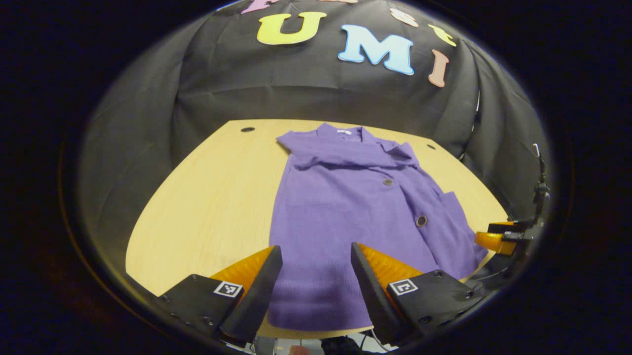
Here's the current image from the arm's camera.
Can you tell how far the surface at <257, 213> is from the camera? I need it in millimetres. 253 mm.
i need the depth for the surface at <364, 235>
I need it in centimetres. 23.1 cm.
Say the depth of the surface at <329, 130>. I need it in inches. 23.3 in.
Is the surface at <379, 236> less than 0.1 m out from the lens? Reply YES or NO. NO.
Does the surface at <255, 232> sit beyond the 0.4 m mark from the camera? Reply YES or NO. NO.
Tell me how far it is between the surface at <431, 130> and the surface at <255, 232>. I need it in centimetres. 110.8 cm.
